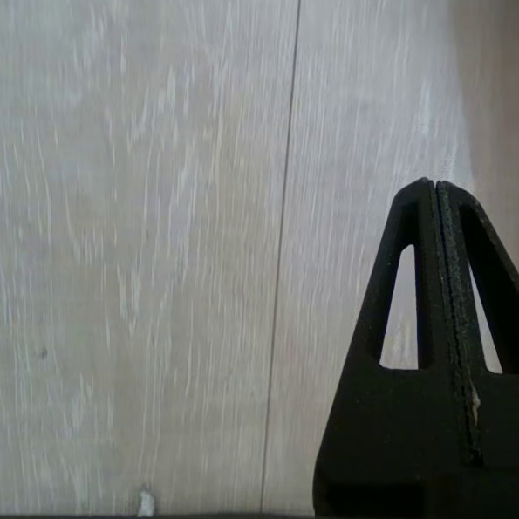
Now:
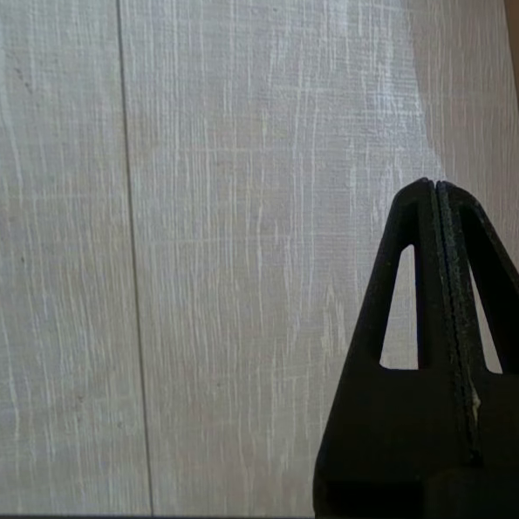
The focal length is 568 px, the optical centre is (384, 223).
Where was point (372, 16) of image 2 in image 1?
[444, 125]
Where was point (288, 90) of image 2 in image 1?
[387, 171]
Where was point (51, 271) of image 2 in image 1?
[226, 280]
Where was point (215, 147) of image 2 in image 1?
[337, 206]
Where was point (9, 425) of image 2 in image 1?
[184, 384]
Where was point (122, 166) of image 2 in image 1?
[279, 214]
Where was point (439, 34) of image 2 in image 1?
[488, 139]
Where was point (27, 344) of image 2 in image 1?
[204, 329]
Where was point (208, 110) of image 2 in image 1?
[336, 181]
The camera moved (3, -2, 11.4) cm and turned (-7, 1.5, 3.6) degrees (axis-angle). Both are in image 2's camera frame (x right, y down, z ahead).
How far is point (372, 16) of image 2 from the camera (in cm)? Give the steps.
Same point in image 1: (444, 125)
Lens distortion: small
Corrected for the turn = (444, 125) rotated by (7, -1.5, -3.6) degrees = (422, 49)
Shift in x = 422 - 372 = 50 px
Pixels from centre = 422 - 384 = 38 px
Depth = (focal length * move right - pixels from centre * move ahead) / shift = (568 * 3 - 38 * 11.4) / 50 = (1704 - 433.2) / 50 = 1270.8 / 50 = 25.4 cm
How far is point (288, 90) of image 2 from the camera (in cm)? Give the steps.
Same point in image 1: (387, 171)
Lens distortion: small
Corrected for the turn = (387, 171) rotated by (7, -1.5, -3.6) degrees = (366, 100)
Shift in x = 366 - 288 = 78 px
Pixels from centre = 366 - 384 = -18 px
Depth = (focal length * move right - pixels from centre * move ahead) / shift = (568 * 3 - (-18) * 11.4) / 78 = (1704 - (-205.2)) / 78 = 1909.2 / 78 = 24.5 cm
